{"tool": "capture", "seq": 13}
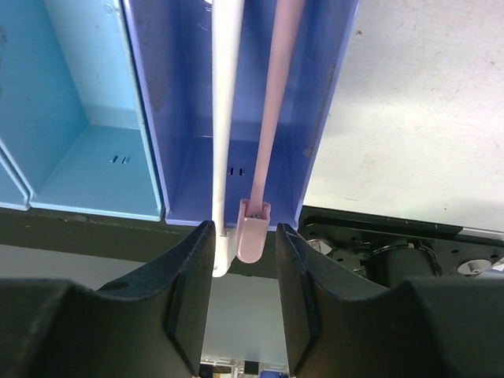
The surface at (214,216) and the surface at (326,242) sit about one hundred fifty-nine millimetres from each other.
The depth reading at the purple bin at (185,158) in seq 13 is one hundred ninety-six millimetres.
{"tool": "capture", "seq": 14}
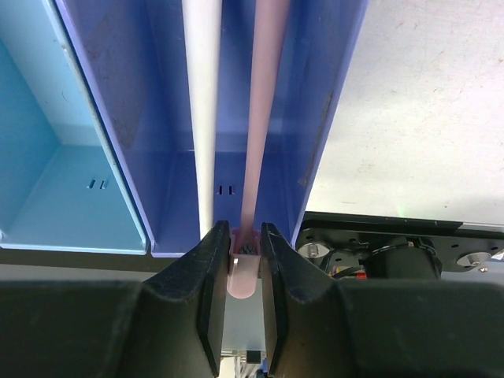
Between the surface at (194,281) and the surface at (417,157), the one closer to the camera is the surface at (194,281).
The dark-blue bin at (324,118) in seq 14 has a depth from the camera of one hundred two millimetres.
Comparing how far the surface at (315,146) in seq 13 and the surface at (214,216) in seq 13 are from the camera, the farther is the surface at (214,216) in seq 13.
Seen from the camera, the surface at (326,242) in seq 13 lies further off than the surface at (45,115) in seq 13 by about one hundred fifteen millimetres.
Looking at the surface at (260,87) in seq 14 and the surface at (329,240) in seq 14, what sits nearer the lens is the surface at (260,87) in seq 14.
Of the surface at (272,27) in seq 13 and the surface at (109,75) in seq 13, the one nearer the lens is the surface at (272,27) in seq 13.
